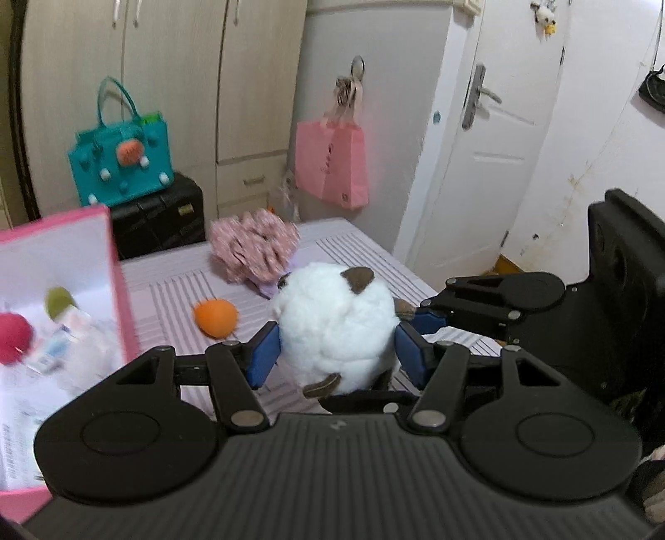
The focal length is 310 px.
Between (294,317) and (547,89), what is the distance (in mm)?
1579

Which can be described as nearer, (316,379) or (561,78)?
(316,379)

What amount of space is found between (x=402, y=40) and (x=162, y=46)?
0.743 m

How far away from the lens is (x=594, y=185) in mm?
1121

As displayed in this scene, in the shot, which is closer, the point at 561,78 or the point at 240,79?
the point at 240,79

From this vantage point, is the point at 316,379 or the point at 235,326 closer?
the point at 316,379

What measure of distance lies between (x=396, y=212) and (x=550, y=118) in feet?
3.667

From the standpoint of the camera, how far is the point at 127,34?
0.584 metres

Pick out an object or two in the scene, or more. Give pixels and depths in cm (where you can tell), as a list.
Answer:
- striped lilac bench (174, 299): 32.9 cm
- smooth orange ball (215, 316): 28.4 cm
- red ball (15, 339)
- round fluffy white plush toy (332, 327): 14.4 cm
- open pink cardboard box (118, 290)

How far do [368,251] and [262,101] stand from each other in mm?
906

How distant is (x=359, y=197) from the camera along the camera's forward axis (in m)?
0.998

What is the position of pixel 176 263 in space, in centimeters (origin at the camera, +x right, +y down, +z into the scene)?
(-21.5, 1.0, 38.2)

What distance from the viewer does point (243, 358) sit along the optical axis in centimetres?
10.7

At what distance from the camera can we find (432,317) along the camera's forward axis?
19.4 centimetres

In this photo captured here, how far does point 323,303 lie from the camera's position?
0.494 ft

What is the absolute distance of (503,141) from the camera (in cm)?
104.3

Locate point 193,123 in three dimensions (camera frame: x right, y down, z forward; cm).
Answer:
(-49.7, -46.6, 93.4)

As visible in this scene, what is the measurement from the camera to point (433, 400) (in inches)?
2.61
